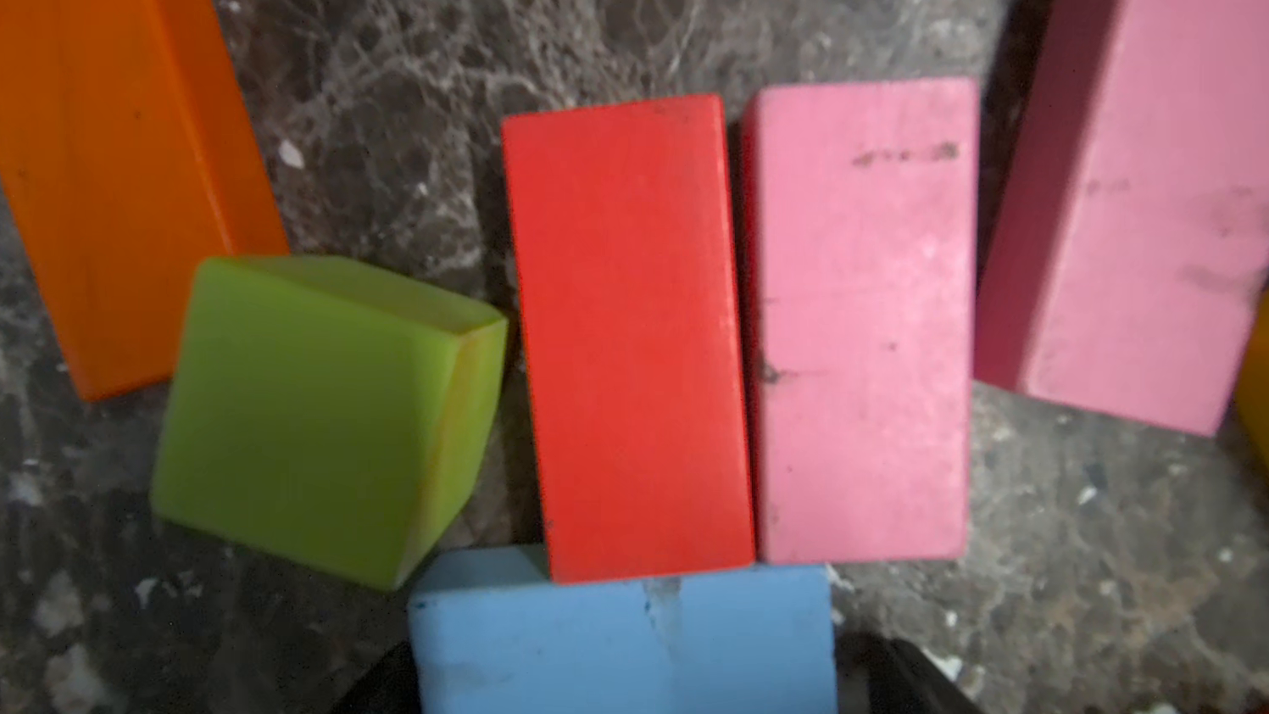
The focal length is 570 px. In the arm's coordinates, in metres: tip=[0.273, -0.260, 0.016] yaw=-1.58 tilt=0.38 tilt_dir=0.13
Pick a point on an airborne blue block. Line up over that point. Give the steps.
Airborne blue block: pixel (664, 673)
Where the gripper would land: (641, 664)
Error right in the picture ≈ 0.004 m
Error up in the picture ≈ 0.007 m
Picture right, in the arm's axes = (cos(yaw), sin(yaw)) = (cos(-1.58), sin(-1.58)) = (-0.009, -1.000)
Picture up, in the arm's axes = (-sin(yaw), cos(yaw)) = (1.000, -0.009)
Move = error right × picture right + error up × picture up = 0.004 × (-0.009, -1.000) + 0.007 × (1.000, -0.009) = (0.007, -0.004) m
Target = tip + move = (0.273, -0.260) + (0.007, -0.004) = (0.280, -0.264) m
Distance to move = √(0.007² + (-0.004)²) = 0.008 m
Lined up already (within 0.02 m)? 0.008 < 0.02, so yes
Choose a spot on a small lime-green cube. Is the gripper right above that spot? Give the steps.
Small lime-green cube: pixel (330, 412)
Where the gripper would land: (641, 664)
Error right in the picture ≈ -0.033 m
Error up in the picture ≈ 0.046 m
Picture right, in the arm's axes = (cos(yaw), sin(yaw)) = (cos(-1.58), sin(-1.58)) = (-0.009, -1.000)
Picture up, in the arm's axes = (-sin(yaw), cos(yaw)) = (1.000, -0.009)
Move = error right × picture right + error up × picture up = -0.033 × (-0.009, -1.000) + 0.046 × (1.000, -0.009) = (0.046, 0.033) m
Target = tip + move = (0.273, -0.260) + (0.046, 0.033) = (0.319, -0.227) m
Distance to move = √(0.046² + 0.033²) = 0.057 m
Lined up (within 0.02 m)? 0.057 ≥ 0.02, so no
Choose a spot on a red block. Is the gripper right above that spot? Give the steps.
Red block: pixel (618, 175)
Where the gripper would land: (641, 664)
Error right in the picture ≈ -0.003 m
Error up in the picture ≈ 0.073 m
Picture right, in the arm's axes = (cos(yaw), sin(yaw)) = (cos(-1.58), sin(-1.58)) = (-0.009, -1.000)
Picture up, in the arm's axes = (-sin(yaw), cos(yaw)) = (1.000, -0.009)
Move = error right × picture right + error up × picture up = -0.003 × (-0.009, -1.000) + 0.073 × (1.000, -0.009) = (0.073, 0.002) m
Target = tip + move = (0.273, -0.260) + (0.073, 0.002) = (0.346, -0.258) m
Distance to move = √(0.073² + 0.002²) = 0.073 m
Lined up (within 0.02 m)? 0.073 ≥ 0.02, so no
